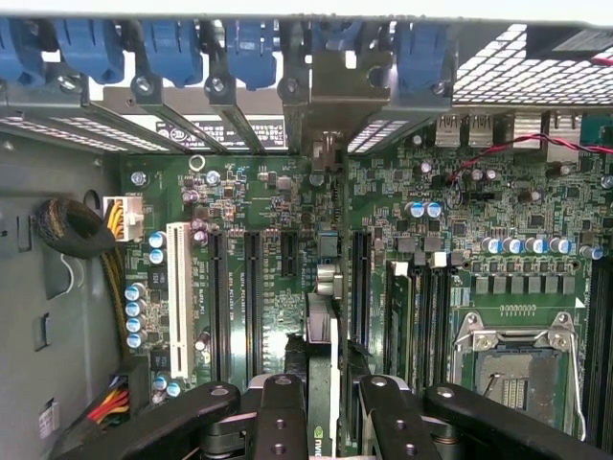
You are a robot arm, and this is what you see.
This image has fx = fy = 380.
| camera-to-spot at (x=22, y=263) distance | 14.7cm. |
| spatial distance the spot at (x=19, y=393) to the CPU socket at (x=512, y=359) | 24.9cm. |
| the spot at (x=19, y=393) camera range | 14.6cm. |
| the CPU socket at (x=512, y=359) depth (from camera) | 22.4cm. |
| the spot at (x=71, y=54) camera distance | 9.0cm. |
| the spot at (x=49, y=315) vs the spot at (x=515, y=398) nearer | The spot at (x=49, y=315). |
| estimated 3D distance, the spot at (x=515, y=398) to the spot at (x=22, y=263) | 26.7cm. |
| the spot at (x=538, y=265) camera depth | 22.1cm. |
